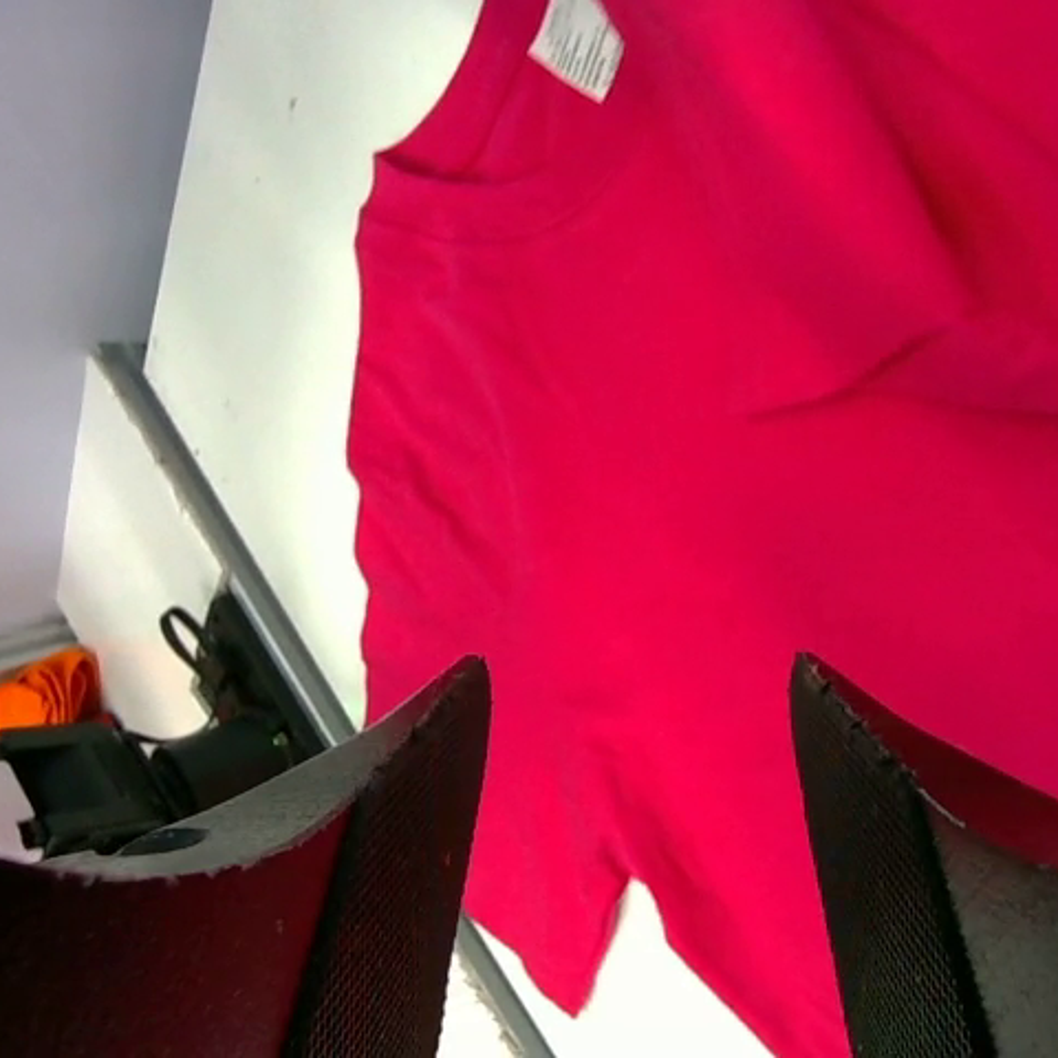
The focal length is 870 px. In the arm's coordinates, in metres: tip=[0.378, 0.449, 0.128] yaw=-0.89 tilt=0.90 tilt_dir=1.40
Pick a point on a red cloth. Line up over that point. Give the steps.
Red cloth: pixel (713, 331)
Where the gripper would land: (909, 534)
Error right in the picture ≈ -0.065 m
Error up in the picture ≈ 0.053 m
Picture right, in the arm's axes = (cos(yaw), sin(yaw)) = (cos(-0.89), sin(-0.89)) = (0.629, -0.777)
Picture up, in the arm's axes = (-sin(yaw), cos(yaw)) = (0.777, 0.629)
Move = error right × picture right + error up × picture up = -0.065 × (0.629, -0.777) + 0.053 × (0.777, 0.629) = (0.000, 0.084) m
New position = tip + move = (0.378, 0.449) + (0.000, 0.084) = (0.378, 0.533) m
Distance to move = √(0.000² + 0.084²) = 0.084 m
Lined up already (within 0.02 m)? 0.084 ≥ 0.02, so no
